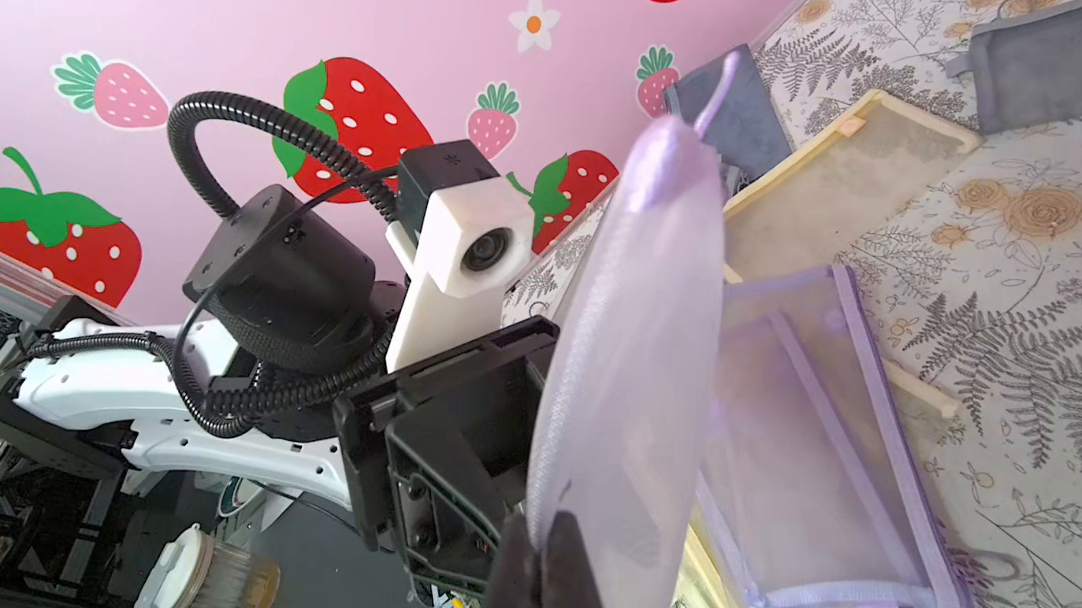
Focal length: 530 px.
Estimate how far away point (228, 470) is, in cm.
41.4
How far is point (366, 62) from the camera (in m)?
0.603
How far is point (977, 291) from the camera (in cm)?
37.9
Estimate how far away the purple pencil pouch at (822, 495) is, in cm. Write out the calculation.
Actual span ≈ 14.5 cm
Opposite edges: (709, 530), (914, 468)
Span in pixels = √((914 - 709)² + (530 - 468)²) = 214 px
Depth = focal length · actual span / span in pixels = 530 · 14.5 / 214 = 35.9 cm
